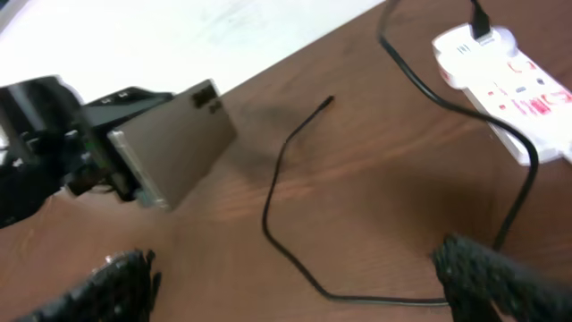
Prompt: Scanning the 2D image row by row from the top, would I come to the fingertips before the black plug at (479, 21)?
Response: no

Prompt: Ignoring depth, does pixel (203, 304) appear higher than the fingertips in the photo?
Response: no

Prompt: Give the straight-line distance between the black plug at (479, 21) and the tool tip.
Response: ~33.0 cm

